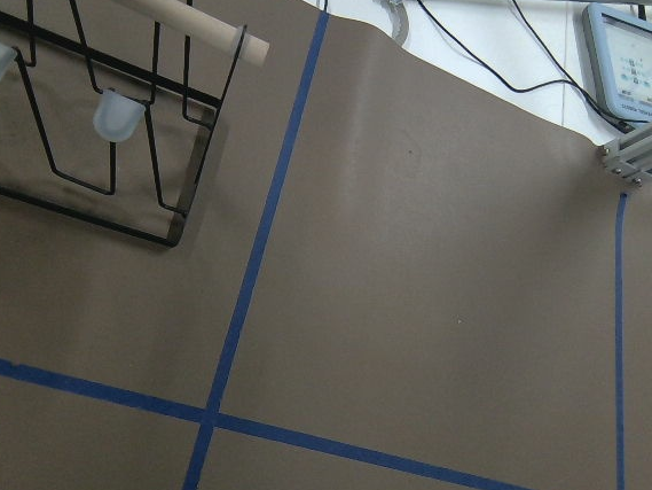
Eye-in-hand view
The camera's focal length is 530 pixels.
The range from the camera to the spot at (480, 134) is 56.7 cm.
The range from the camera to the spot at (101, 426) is 36.1 cm.
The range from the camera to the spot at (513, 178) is 56.7 cm.
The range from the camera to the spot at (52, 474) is 34.3 cm.
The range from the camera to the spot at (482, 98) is 58.4 cm.
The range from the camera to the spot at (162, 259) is 40.7 cm.
